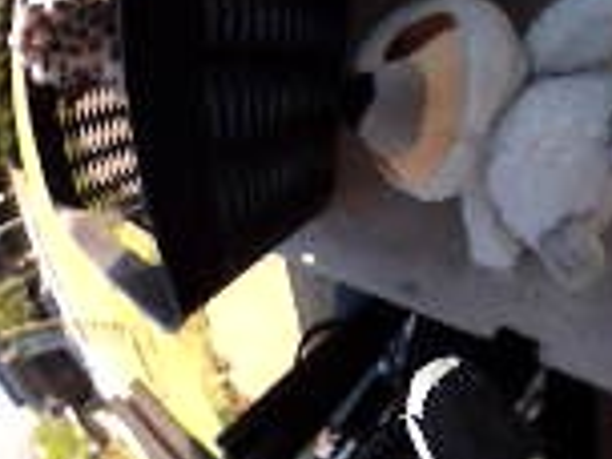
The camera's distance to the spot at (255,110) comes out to 143mm.
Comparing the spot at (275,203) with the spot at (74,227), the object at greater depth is the spot at (74,227).
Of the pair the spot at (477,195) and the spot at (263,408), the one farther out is the spot at (263,408).
